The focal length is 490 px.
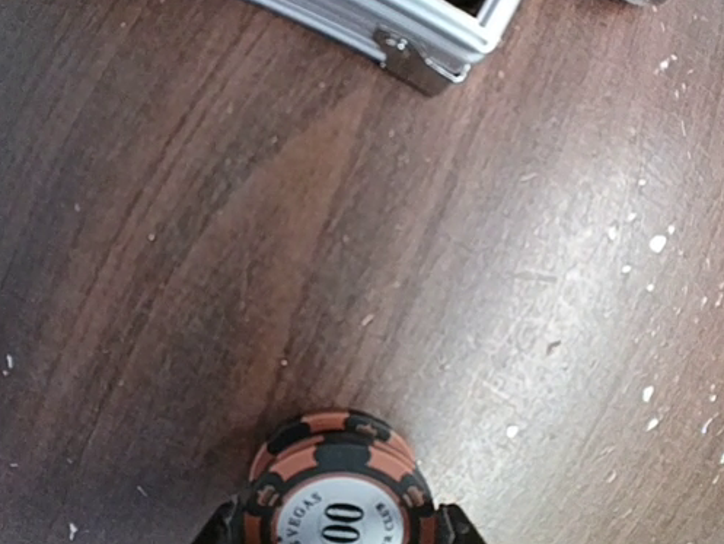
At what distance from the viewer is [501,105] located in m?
0.106

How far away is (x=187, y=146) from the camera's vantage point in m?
0.099

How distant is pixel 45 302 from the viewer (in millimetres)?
97

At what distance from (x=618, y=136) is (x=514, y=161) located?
0.102 ft

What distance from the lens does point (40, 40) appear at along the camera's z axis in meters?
0.092

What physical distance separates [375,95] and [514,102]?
0.108 feet

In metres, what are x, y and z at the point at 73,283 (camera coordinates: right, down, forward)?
(-0.065, 0.003, 0.098)

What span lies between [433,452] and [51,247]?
0.101 metres

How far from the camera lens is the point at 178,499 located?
0.104 metres

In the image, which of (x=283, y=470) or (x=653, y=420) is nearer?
(x=283, y=470)

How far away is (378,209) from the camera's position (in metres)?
0.104

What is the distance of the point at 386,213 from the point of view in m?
0.105

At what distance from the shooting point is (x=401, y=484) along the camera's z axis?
89 millimetres

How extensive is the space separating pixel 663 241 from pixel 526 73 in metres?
0.056

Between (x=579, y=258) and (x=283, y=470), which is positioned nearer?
(x=283, y=470)

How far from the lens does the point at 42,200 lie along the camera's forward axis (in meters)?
0.096

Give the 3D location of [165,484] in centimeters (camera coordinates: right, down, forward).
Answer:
(-4.7, 5.1, 10.4)

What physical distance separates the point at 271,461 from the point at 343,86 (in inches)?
3.13

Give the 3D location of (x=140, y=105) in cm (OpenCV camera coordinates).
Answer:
(-4.9, -3.7, 9.7)

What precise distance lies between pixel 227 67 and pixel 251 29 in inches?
0.41
